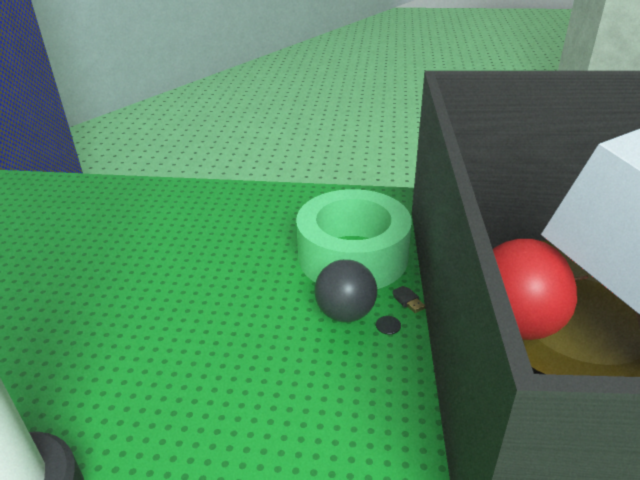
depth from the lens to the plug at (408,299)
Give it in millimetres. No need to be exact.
about 523 millimetres
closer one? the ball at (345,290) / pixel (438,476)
pixel (438,476)
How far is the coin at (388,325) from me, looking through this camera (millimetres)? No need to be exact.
about 503 millimetres
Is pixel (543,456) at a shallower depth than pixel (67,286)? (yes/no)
yes
